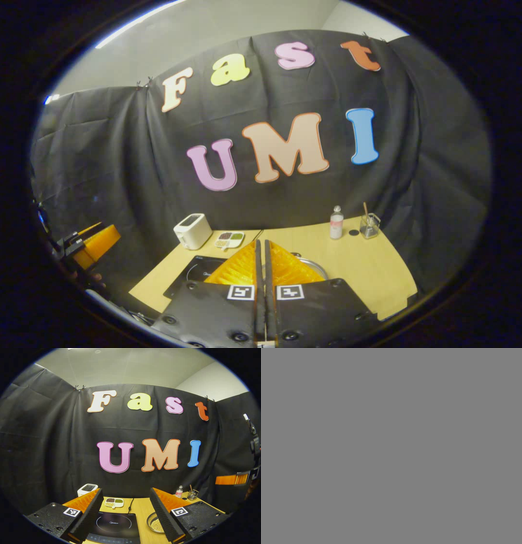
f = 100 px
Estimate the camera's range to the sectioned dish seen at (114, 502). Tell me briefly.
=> Depth: 65.0 centimetres.
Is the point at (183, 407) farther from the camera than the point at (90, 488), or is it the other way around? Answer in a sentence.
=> My answer is the point at (183, 407).
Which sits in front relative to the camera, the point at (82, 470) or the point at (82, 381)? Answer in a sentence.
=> The point at (82, 470) sits closer.
